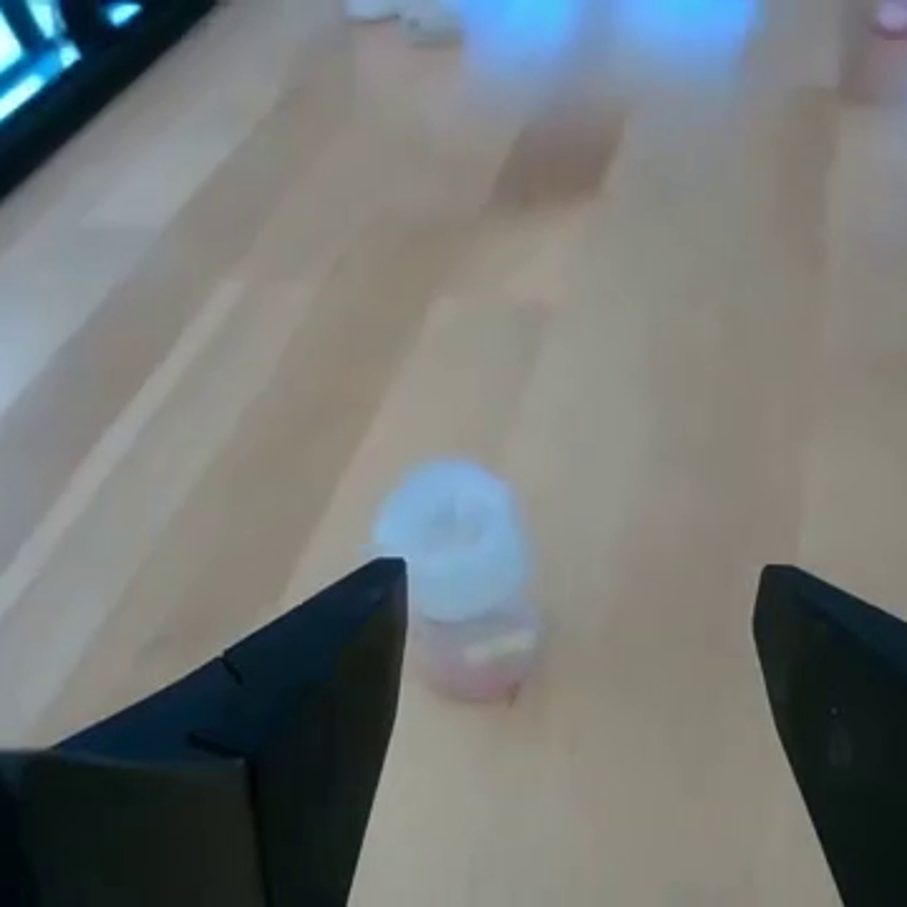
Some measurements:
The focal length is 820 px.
[request] Is the robot's tool lined up with the whitish bottle at <462, 578>, allowing 5 centimetres of error? Answer yes or no.
[reply] yes
[request] how far is the whitish bottle at <462, 578> in front of gripper along the direction its pointing
A rough figure will do. Don't use digits.
[reply] six centimetres
